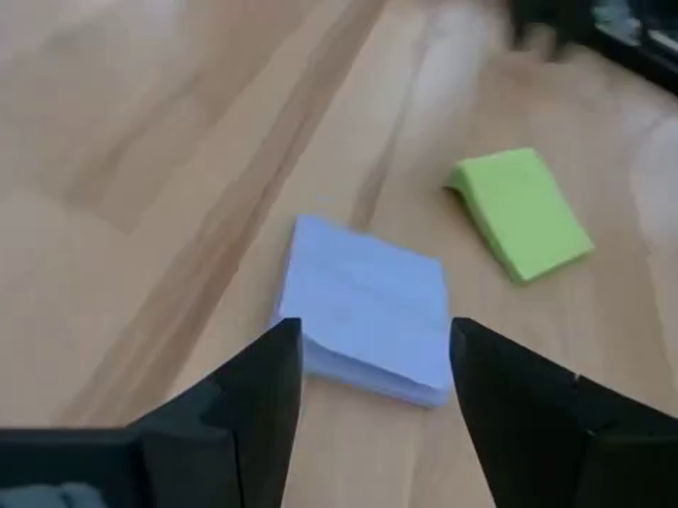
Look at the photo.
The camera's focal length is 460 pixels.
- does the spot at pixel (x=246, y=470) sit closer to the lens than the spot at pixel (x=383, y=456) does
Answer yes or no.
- Yes.
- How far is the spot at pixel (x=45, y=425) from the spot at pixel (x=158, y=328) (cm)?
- ~4.6 centimeters.
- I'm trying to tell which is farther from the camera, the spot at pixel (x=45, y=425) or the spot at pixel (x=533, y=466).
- The spot at pixel (x=45, y=425).
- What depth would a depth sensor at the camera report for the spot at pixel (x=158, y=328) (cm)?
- ~16.8 centimeters.
